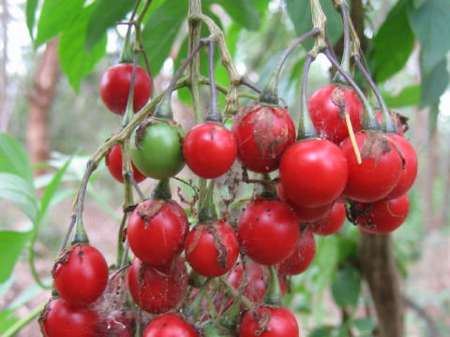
Between the spot at x=51, y=19 and the plant stem at x=380, y=99, which is further from where the shot was taken?
=> spot at x=51, y=19
From this vantage point, how far off is the ripe red fruit at x=262, y=136? (in cm) Number only.
=> 11.2
How far is the spot at x=271, y=124 from where the picture was taken? (in cm) Number only.
=> 11.2
camera to the spot at x=280, y=243 distance pls
(in cm) Number only.
=> 11.6
i need the depth for the spot at x=390, y=222
(in cm) Number only.
=> 12.5
